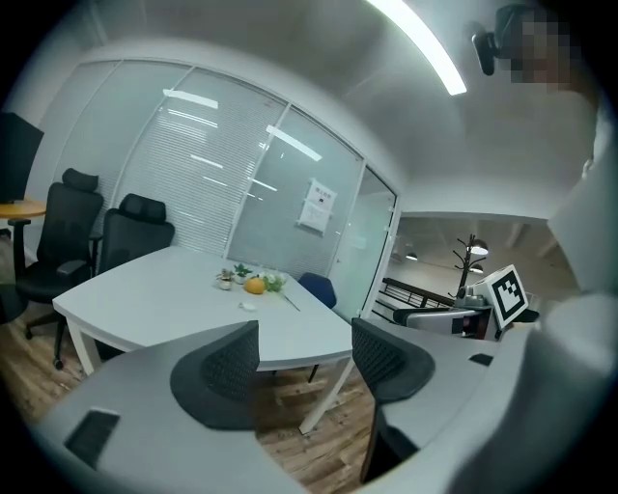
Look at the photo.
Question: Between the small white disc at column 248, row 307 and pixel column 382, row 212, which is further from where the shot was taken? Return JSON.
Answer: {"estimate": "pixel column 382, row 212"}

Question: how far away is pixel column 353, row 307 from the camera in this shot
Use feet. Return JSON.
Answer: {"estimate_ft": 6.8}

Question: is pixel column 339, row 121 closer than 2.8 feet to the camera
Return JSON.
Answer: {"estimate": false}

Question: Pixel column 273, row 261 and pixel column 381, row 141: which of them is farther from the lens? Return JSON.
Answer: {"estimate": "pixel column 381, row 141"}

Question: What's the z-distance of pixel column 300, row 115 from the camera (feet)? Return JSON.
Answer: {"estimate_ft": 4.0}

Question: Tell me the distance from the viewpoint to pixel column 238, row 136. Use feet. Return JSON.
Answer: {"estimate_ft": 3.3}

